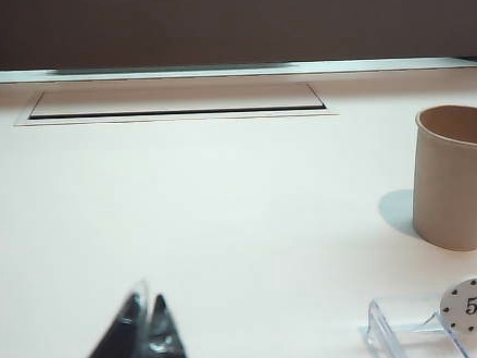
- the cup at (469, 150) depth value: 32.3 cm.
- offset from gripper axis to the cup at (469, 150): 18.7 cm to the right / 9.7 cm down.
